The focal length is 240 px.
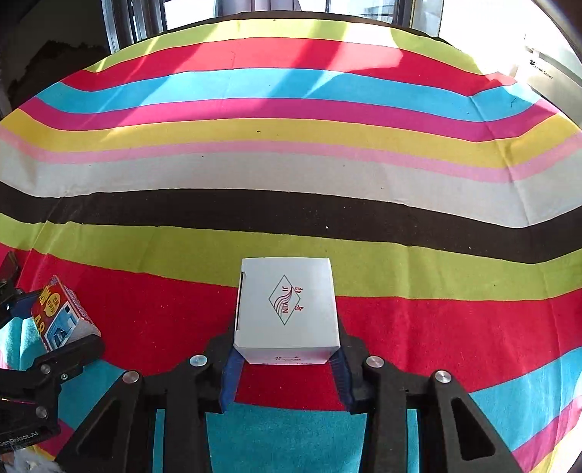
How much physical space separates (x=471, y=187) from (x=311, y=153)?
18.2 centimetres

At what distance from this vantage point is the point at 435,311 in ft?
0.417

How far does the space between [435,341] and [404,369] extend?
29 mm

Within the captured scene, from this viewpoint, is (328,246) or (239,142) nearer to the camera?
(328,246)

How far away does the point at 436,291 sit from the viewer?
0.136m

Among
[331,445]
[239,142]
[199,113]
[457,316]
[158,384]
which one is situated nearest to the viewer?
[158,384]

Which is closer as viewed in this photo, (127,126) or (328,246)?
(328,246)

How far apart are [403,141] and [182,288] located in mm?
265

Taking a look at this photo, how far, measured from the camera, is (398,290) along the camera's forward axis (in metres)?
0.137

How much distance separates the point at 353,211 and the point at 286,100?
0.190 m

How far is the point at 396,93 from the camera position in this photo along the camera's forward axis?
264 mm

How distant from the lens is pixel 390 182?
20.0 cm

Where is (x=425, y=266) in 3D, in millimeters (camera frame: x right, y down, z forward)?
(97, 20, 148)

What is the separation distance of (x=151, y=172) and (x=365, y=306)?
0.765ft

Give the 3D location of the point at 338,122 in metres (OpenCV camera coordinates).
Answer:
(0.056, -0.136, 0.253)

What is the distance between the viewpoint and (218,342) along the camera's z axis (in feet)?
0.280

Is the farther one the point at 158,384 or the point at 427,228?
the point at 427,228

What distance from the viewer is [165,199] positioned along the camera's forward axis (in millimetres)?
185

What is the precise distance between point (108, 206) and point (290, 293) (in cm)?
21.1

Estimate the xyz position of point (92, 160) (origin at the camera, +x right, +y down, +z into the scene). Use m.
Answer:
(-0.276, -0.113, 0.230)

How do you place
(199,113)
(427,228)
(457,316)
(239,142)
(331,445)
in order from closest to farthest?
(331,445) → (457,316) → (427,228) → (239,142) → (199,113)

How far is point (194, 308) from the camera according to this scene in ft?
0.417

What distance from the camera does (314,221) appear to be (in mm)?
170
